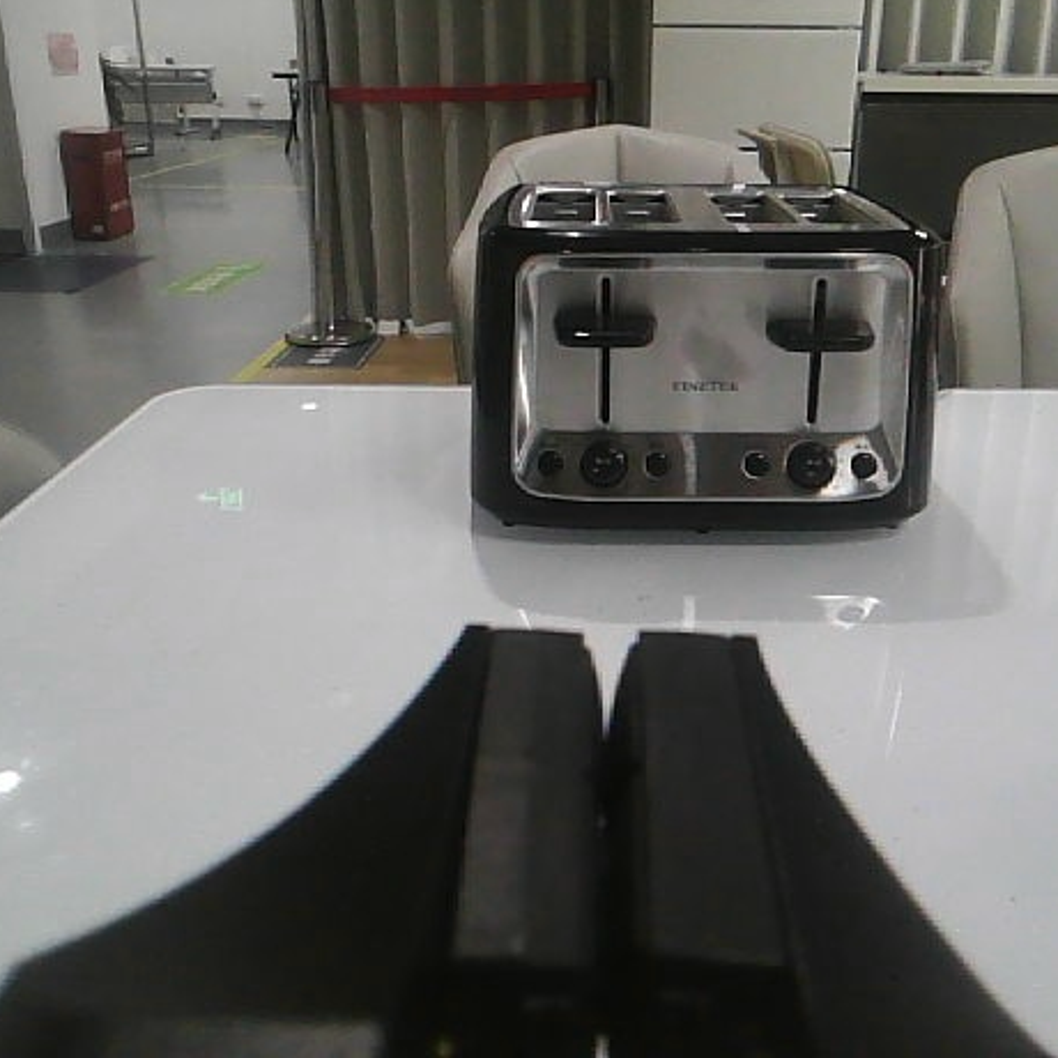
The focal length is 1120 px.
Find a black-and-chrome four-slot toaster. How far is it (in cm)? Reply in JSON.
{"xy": [709, 355], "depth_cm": 61.1}
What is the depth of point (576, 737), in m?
0.10
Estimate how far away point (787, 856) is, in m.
0.08
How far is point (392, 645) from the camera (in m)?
0.53
